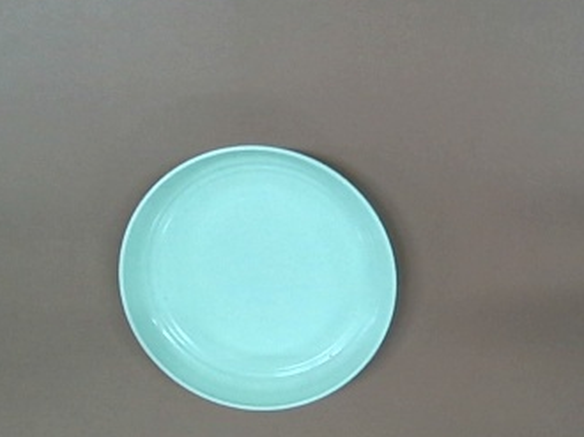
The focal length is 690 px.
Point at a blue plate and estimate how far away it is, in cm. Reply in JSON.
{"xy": [257, 271], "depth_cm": 50.8}
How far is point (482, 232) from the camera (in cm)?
50.0
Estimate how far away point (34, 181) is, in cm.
50.2
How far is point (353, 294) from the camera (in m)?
0.506
